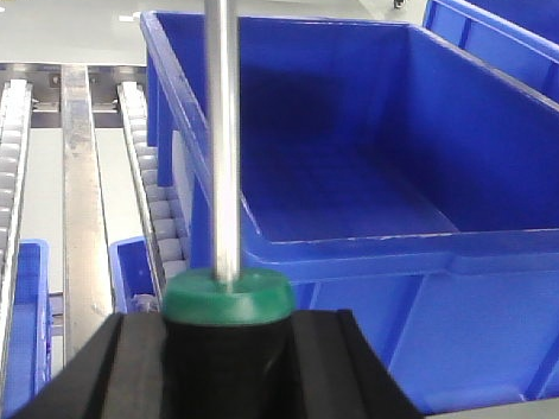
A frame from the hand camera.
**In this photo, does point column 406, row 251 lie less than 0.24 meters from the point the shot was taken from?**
no

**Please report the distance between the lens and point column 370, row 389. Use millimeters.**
That's 91 millimeters.

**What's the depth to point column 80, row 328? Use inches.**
The camera is 17.1 inches from point column 80, row 328.

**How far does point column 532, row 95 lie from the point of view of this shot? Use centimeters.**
Looks like 57.2 centimeters.

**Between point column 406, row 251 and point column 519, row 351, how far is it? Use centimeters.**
They're about 16.0 centimeters apart.

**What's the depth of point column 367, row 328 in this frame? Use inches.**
I'd say 14.4 inches.

